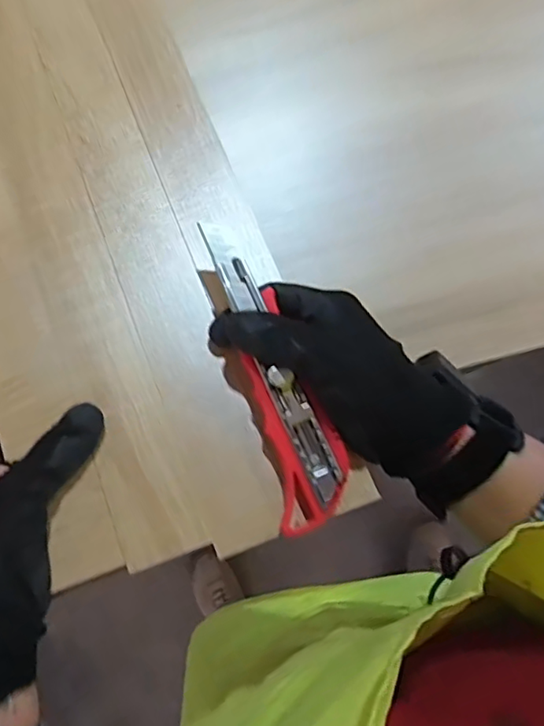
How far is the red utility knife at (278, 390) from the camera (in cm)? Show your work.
Edge pixels: (213, 224), (309, 532)
Actual size parallel to the image plane ≈ 18.6 cm
Size in the image = √((309 − 213)² + (532 − 224)²) = 323 px
Focal length ≈ 580 px
Depth = focal length × actual size / size in the image = 580 × 18.6 / 323 = 33.4 cm
